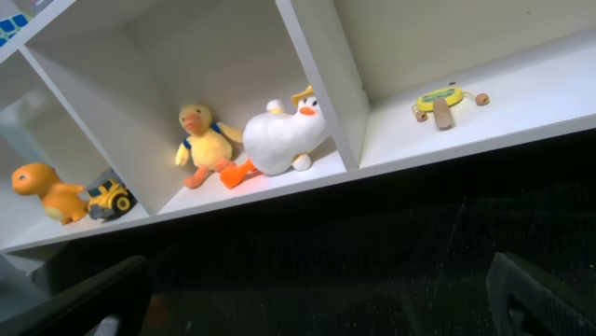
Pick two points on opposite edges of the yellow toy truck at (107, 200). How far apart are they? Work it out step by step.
Actual size ~ 7.2 cm
Endpoints: (93, 182), (119, 216)
Size in pixels = sqrt((119 - 93)**2 + (216 - 182)**2) = 43 px
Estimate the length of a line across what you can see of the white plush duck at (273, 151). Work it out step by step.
Actual size ~ 7.4 cm
Endpoints: (260, 114), (281, 172)
Size in pixels = sqrt((281 - 260)**2 + (172 - 114)**2) = 62 px
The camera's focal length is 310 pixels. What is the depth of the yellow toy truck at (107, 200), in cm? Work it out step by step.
Distance from the camera = focal length * actual size / size in pixels = 310 * 7.2 / 43 = 51.9 cm
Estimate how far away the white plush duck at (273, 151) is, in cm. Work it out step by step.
Distance from the camera = focal length * actual size / size in pixels = 310 * 7.4 / 62 = 37.0 cm
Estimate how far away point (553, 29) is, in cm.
36.5
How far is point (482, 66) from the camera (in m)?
0.40
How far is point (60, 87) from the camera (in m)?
0.38
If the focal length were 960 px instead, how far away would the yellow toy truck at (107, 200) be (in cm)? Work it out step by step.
Distance from the camera = focal length * actual size / size in pixels = 960 * 7.2 / 43 = 160.7 cm
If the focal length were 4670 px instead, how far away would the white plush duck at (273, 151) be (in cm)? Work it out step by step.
Distance from the camera = focal length * actual size / size in pixels = 4670 * 7.4 / 62 = 557.4 cm
